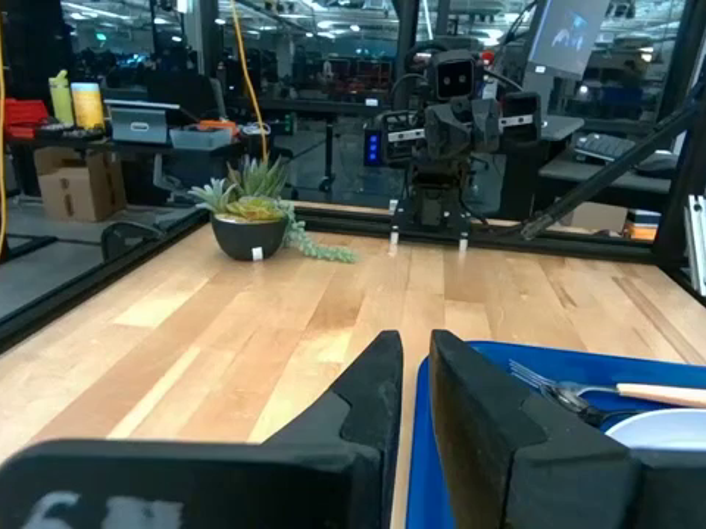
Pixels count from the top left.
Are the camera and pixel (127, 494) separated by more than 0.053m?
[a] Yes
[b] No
b
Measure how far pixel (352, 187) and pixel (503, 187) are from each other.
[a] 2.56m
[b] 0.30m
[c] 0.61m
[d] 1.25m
a
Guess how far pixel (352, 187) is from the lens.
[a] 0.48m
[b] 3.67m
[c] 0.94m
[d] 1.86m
b
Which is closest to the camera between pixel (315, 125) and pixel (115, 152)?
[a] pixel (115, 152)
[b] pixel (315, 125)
a
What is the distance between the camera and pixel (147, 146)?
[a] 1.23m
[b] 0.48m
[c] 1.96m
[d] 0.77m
c
